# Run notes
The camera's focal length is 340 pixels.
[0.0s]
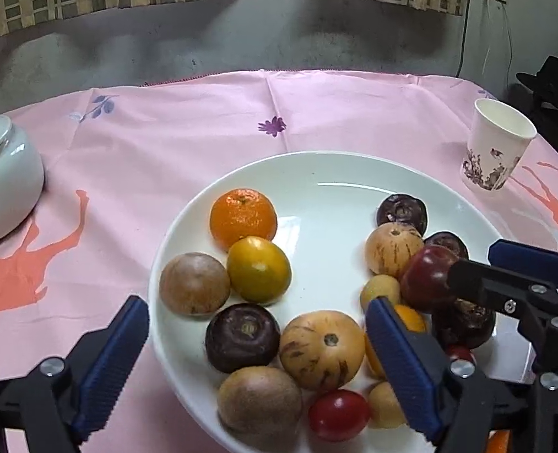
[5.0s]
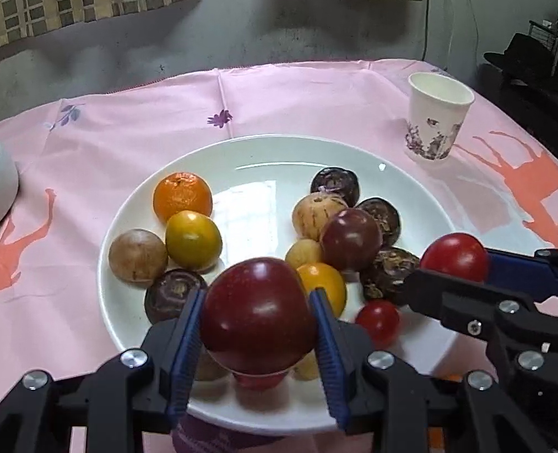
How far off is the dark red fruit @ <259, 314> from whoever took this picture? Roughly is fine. 95 millimeters.
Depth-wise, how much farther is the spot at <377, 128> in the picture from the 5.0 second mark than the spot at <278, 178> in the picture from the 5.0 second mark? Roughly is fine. 75 millimeters.
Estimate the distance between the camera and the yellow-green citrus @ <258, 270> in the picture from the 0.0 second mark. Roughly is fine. 191 millimeters.
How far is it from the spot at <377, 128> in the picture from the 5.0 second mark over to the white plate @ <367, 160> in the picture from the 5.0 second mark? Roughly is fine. 104 millimeters.
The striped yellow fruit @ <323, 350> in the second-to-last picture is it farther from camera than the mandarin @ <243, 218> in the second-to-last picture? Nope.
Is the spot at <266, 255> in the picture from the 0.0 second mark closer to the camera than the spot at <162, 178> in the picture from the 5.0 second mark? Yep.
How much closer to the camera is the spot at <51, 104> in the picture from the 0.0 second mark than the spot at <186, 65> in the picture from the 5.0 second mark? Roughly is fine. 464 millimeters.
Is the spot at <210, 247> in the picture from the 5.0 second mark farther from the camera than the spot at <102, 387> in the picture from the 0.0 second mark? Yep.
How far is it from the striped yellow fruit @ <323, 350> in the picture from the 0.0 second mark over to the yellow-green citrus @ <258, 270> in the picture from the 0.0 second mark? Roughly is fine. 60 millimeters.
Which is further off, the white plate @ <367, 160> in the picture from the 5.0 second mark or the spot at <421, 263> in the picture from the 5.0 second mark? The white plate @ <367, 160> in the picture from the 5.0 second mark.
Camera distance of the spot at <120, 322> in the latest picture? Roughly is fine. 177 millimeters.
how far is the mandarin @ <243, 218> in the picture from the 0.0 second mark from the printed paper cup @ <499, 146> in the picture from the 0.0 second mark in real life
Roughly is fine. 243 millimeters.
